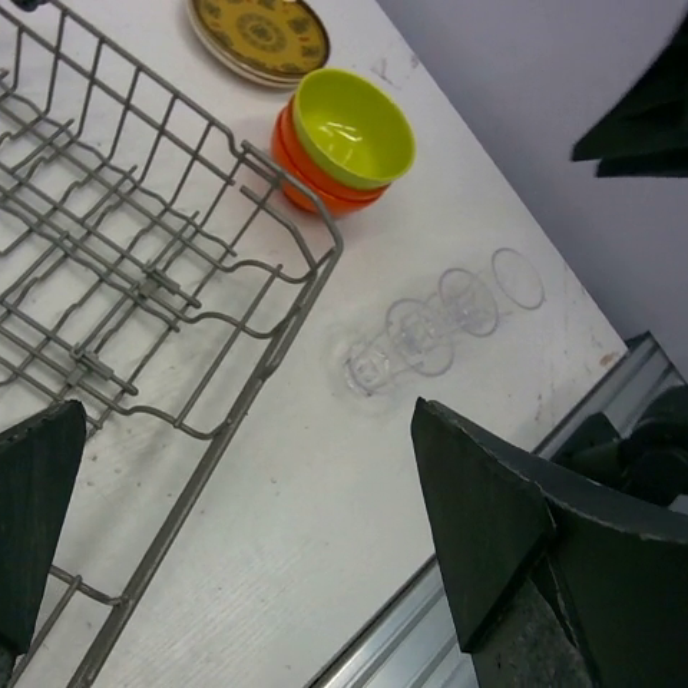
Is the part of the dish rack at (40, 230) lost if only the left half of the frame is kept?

no

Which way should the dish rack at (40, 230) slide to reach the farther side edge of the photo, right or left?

right

